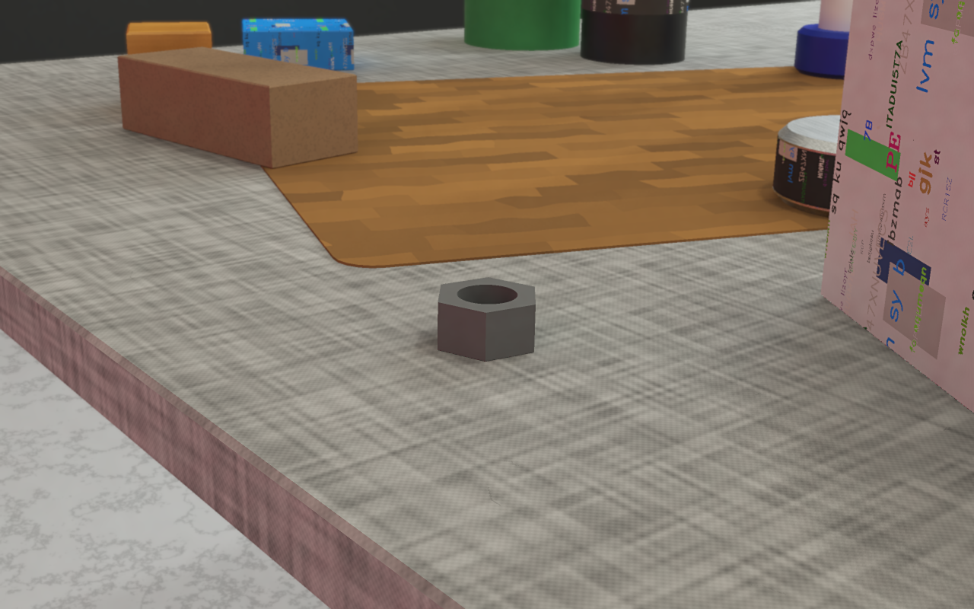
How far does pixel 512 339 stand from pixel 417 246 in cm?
12.7

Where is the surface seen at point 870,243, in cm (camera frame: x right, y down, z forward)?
(13.3, -2.1, 44.0)

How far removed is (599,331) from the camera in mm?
441

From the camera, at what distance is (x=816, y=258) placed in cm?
52.8

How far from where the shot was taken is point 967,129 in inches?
14.79

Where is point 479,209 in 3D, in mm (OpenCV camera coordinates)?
(-3, -44, 588)

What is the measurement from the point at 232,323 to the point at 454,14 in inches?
154.71

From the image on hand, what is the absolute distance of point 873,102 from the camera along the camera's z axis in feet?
1.422

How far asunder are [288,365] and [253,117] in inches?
11.14

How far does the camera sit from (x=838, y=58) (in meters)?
0.963

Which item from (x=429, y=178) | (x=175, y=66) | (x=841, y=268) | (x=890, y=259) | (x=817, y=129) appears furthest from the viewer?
(x=175, y=66)

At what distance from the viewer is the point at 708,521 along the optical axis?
0.314m

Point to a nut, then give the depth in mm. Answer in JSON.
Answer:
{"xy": [486, 322], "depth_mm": 407}

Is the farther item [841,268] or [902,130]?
[841,268]

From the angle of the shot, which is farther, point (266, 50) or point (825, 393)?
point (266, 50)

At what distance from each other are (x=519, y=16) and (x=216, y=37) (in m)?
2.988

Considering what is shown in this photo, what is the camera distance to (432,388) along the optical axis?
1.281ft

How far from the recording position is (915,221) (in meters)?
0.408
